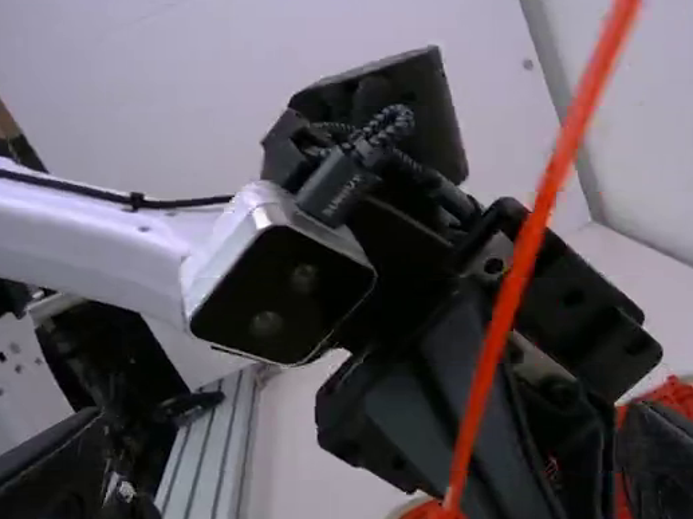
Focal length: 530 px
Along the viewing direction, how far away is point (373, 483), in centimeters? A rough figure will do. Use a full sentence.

In camera coordinates, point (373, 483) has a depth of 60 centimeters.

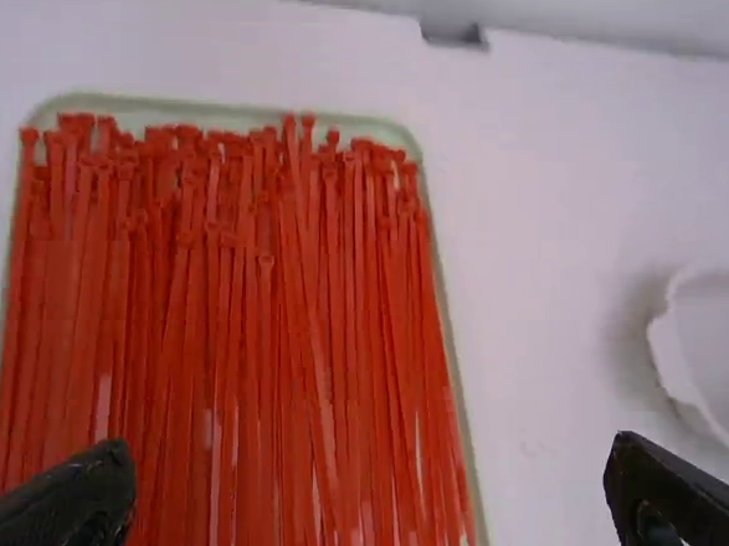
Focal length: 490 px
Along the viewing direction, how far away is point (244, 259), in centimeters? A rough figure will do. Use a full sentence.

In camera coordinates, point (244, 259) has a depth of 30 centimeters.

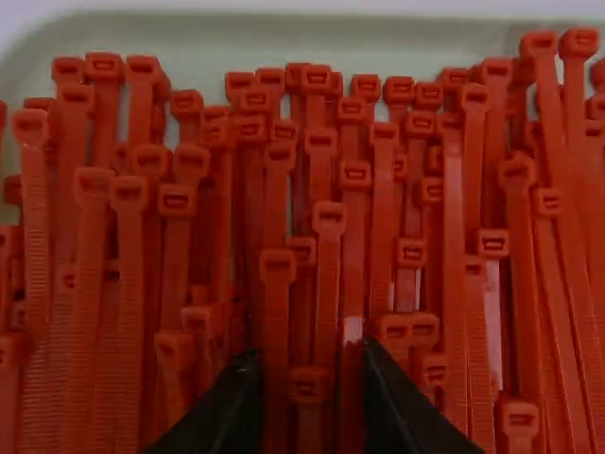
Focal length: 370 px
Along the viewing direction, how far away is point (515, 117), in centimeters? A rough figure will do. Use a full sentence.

In camera coordinates, point (515, 117) has a depth of 12 centimeters.

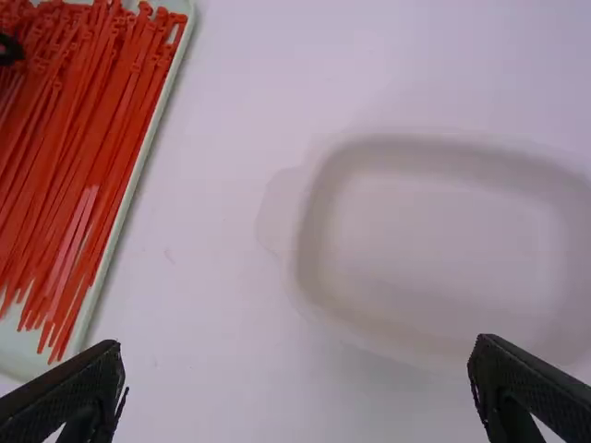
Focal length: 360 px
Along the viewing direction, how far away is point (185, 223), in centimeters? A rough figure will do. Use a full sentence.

In camera coordinates, point (185, 223) has a depth of 30 centimeters.

